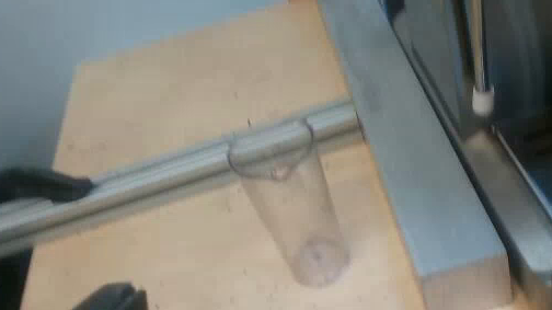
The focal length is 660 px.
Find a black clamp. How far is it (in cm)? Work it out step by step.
Position in the image: (33, 184)
Edges: (41, 169), (42, 198)
Size in the image = sqrt((42 - 41)^2 + (198 - 169)^2) = 29 px
Actual size: about 2.4 cm
Depth = focal length * actual size / size in the image = 660 * 2.4 / 29 = 54.6 cm
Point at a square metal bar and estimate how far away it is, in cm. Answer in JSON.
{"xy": [416, 164], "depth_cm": 42.6}
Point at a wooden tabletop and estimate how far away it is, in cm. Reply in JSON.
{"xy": [153, 110], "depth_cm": 63.8}
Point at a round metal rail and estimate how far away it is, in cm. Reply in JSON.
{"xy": [153, 181], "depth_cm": 52.7}
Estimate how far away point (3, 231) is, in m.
0.53
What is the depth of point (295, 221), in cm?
38.9
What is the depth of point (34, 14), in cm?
78.1
